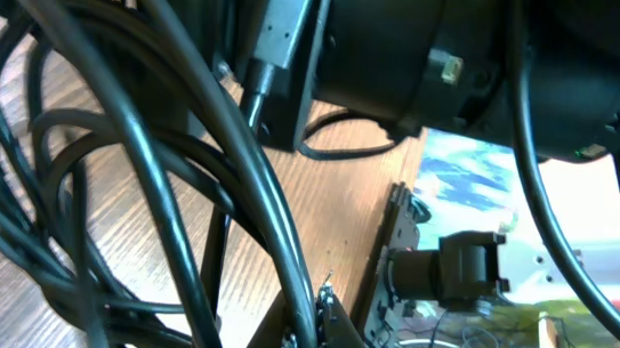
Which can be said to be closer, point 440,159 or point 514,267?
point 514,267

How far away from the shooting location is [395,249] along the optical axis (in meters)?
0.483

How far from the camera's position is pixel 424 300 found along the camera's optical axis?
0.422 metres

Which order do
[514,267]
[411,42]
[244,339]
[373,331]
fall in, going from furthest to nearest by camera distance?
[373,331], [514,267], [244,339], [411,42]

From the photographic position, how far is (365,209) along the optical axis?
1.674 ft

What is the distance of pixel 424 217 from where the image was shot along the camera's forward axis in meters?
0.578

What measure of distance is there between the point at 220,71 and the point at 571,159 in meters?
0.120

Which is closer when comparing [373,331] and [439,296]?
[439,296]

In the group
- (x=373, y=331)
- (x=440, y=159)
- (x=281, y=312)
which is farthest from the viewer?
(x=440, y=159)

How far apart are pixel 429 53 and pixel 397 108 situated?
0.067ft

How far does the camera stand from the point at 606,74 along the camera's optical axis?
0.107 meters

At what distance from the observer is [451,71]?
11.1cm

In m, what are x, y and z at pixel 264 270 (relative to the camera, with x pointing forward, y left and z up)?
(0.357, 0.044, -0.094)

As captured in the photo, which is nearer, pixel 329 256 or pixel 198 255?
pixel 198 255

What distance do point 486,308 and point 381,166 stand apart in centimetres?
25.8

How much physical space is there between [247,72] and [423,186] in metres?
1.002

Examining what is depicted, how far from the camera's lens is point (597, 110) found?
11.1cm

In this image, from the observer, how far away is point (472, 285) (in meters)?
0.367

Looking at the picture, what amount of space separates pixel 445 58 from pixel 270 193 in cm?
7.1

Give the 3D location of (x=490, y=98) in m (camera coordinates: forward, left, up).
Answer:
(0.114, -0.056, 0.023)

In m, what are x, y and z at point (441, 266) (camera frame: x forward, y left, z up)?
(0.396, -0.141, -0.100)

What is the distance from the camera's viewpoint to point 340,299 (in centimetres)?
43.5

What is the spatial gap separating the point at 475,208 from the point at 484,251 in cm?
68.0
